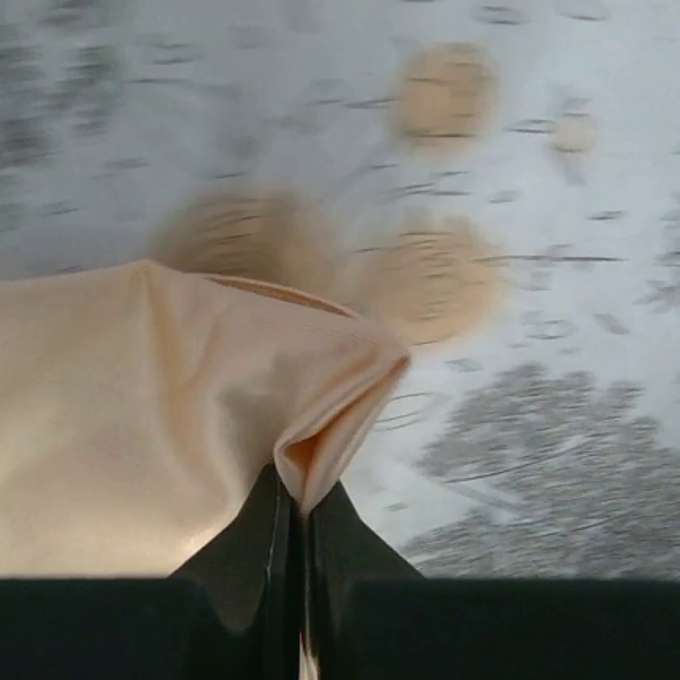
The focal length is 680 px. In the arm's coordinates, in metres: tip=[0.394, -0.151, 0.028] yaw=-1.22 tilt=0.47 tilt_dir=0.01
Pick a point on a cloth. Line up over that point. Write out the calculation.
Cloth: at (24, 426)
Going straight down, the gripper lands at: (295, 440)
Gap right in the picture ≈ -0.060 m
Gap up in the picture ≈ 0.009 m
Picture right, in the arm's axes = (cos(yaw), sin(yaw)) = (cos(-1.22), sin(-1.22)) = (0.344, -0.939)
Picture up, in the arm's axes = (-sin(yaw), cos(yaw)) = (0.939, 0.344)
Move = gap right * picture right + gap up * picture up = -0.060 * (0.344, -0.939) + 0.009 * (0.939, 0.344) = (-0.012, 0.059) m
Goal = tip + move = (0.394, -0.151) + (-0.012, 0.059) = (0.382, -0.092) m
Distance to move = sqrt((-0.012)^2 + 0.059^2) = 0.060 m
Lined up before the move (within 0.02 m)? 0.060 >= 0.02, so no
